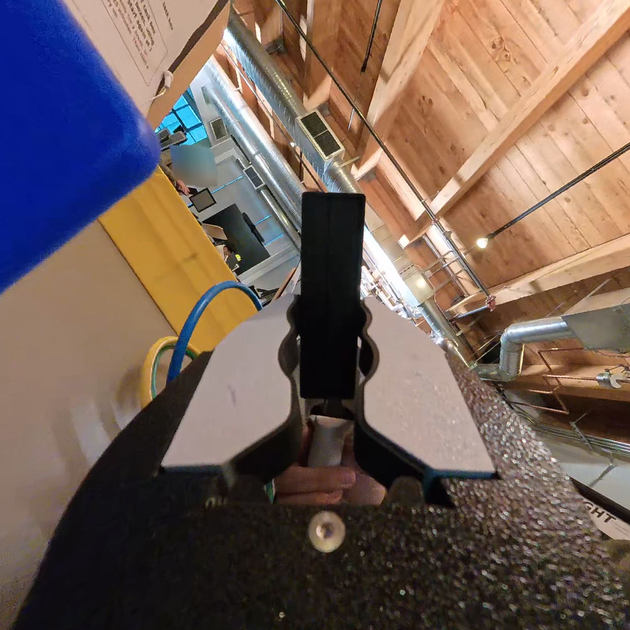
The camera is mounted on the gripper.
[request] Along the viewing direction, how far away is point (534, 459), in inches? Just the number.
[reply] 2.4
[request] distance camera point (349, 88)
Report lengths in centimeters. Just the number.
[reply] 410.2
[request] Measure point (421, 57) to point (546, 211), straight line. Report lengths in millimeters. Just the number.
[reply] 1899
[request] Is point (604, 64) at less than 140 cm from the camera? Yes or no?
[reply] no
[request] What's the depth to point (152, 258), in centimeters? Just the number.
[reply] 40.2
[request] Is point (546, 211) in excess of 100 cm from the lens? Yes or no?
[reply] yes
